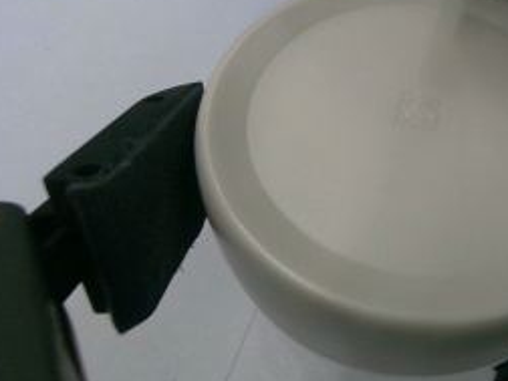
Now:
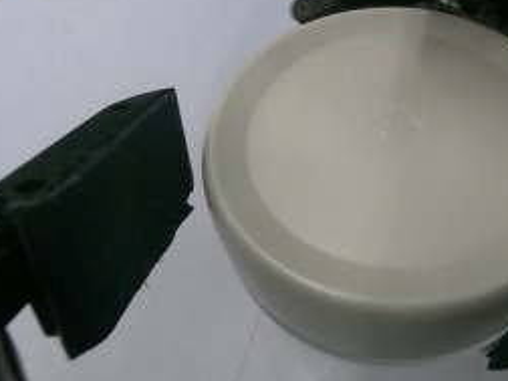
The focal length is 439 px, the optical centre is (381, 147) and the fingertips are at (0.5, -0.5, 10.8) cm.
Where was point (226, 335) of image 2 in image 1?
[223, 320]
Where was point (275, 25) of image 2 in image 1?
out of view
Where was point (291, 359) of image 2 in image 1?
[284, 353]
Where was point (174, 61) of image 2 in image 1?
[185, 27]
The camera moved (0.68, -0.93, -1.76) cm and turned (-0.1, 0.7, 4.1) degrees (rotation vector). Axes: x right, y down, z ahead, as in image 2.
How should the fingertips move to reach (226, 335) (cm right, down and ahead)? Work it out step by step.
In image 1: (223, 320)
Lens distortion: small
Corrected for the turn = (223, 320) rotated by (0.1, -0.7, -4.1) degrees = (230, 331)
Shift in x = 230 - 226 = 4 px, too small to triangulate
Depth by eye: about 22.1 cm
Right of the camera = (x - centre x) * depth / focal length = (226 - 381) * 22.1 / 439 = -7.8 cm
Down from the camera = (y - centre y) * depth / focal length = (335 - 147) * 22.1 / 439 = 9.5 cm
Offset = (right, down, depth) - fingertips = (-7.8, 9.5, 22.1) - (0.5, -0.5, 10.8) = (-8.3, 10.0, 11.3) cm
Between the fingers? no
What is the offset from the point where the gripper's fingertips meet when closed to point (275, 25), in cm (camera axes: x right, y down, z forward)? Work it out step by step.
In image 1: out of view, so can't triangulate
Depth by eye: about 34.2 cm
Right of the camera = (x - centre x) * depth / focal length = (275 - 381) * 34.2 / 439 = -8.3 cm
Down from the camera = (y - centre y) * depth / focal length = (25 - 147) * 34.2 / 439 = -9.5 cm
Offset = (right, down, depth) - fingertips = (-8.3, -9.5, 34.2) - (0.5, -0.5, 10.8) = (-8.8, -9.0, 23.4) cm
Between the fingers? no
